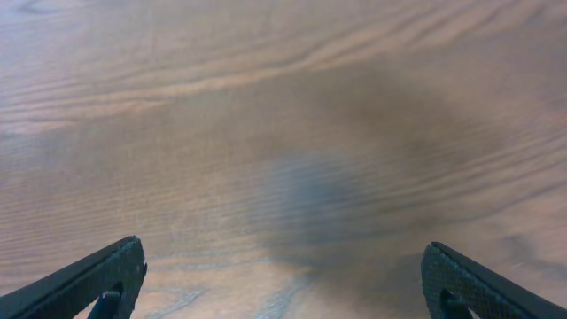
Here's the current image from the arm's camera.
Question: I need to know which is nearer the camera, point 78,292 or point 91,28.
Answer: point 78,292

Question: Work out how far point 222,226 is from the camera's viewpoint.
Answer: 22.3 centimeters

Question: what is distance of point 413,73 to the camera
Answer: 26.1 centimeters

